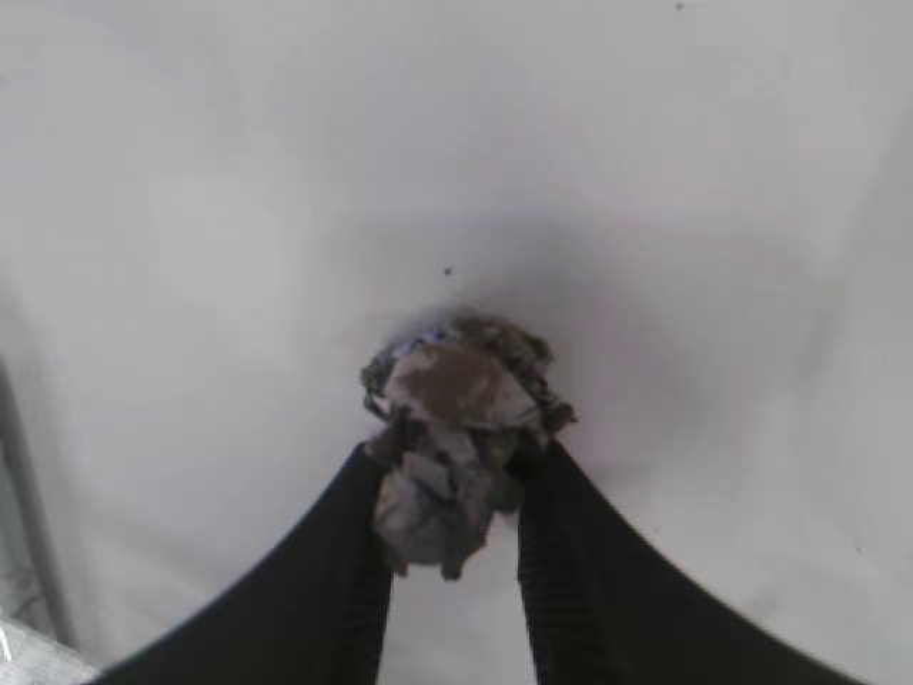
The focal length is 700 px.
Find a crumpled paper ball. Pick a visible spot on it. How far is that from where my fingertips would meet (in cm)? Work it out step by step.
Where the fingertips would meet: pixel (452, 462), depth ≈ 12.1 cm
Crumpled paper ball: pixel (454, 428), depth ≈ 9.6 cm
Forward = object depth - fingertip depth = 9.6 - 12.1 = -2.5 cm
Right of the fingertips ≈ 0.0 cm
Down from the fingertips ≈ -1.0 cm
Distance = √(forward² + right² + down²) = √((-2.5)² + 0.0² + (-1.0)²) = 2.7 cm
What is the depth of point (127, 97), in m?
0.10
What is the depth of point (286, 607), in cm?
7.2
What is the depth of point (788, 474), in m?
0.12
